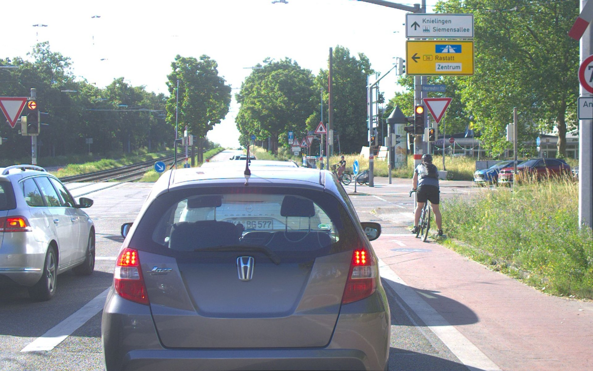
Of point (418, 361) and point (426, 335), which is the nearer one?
point (418, 361)

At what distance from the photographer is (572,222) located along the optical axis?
1545 cm

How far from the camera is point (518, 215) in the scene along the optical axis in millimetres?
18608

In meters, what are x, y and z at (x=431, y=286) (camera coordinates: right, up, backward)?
(1.77, -1.34, -13.67)

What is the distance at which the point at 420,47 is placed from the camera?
1176 inches

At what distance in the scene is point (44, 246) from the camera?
1123 cm

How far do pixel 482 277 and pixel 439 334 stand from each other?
517 cm

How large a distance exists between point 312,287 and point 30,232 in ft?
20.4

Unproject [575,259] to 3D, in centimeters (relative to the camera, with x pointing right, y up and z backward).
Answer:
(338, -94, -1276)

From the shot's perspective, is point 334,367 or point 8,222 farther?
point 8,222

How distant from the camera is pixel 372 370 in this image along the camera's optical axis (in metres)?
5.81

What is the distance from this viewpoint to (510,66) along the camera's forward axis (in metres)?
74.7

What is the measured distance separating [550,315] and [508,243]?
17.4 feet

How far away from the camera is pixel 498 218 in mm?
18753

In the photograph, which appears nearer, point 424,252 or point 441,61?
point 424,252

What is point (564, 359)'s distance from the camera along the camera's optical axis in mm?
8564

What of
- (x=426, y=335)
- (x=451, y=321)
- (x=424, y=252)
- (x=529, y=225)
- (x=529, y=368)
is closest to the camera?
(x=529, y=368)

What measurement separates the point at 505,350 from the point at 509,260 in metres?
7.06

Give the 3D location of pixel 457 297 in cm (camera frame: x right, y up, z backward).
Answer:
(193, -136, -1252)

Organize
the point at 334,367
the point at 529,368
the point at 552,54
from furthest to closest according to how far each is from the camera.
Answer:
1. the point at 552,54
2. the point at 529,368
3. the point at 334,367

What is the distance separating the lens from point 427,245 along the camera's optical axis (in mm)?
19747

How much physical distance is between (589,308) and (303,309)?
6.74m

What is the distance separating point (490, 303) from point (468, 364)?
364cm
